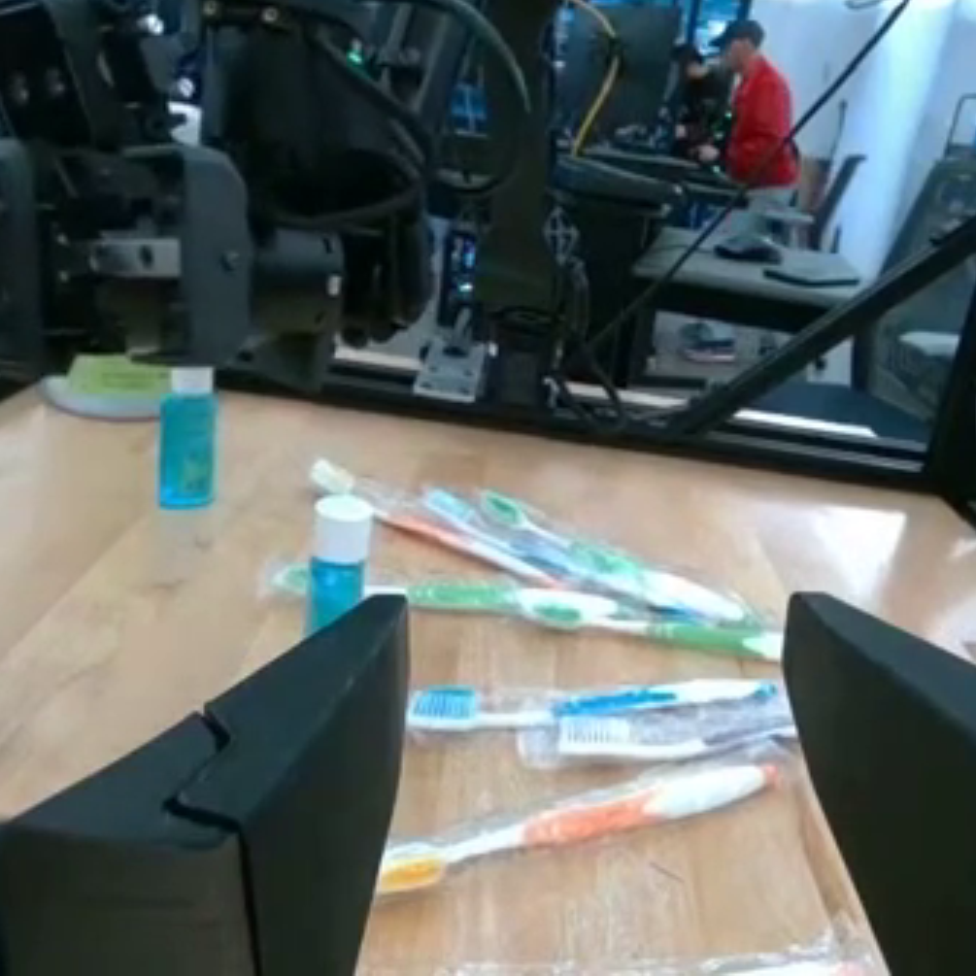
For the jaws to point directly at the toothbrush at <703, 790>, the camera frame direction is down.
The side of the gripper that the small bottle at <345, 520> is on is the left.
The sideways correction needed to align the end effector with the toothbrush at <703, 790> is 6.7cm right.
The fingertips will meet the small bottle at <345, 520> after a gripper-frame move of 7.3cm left, 9.1cm down and 23.8cm forward.
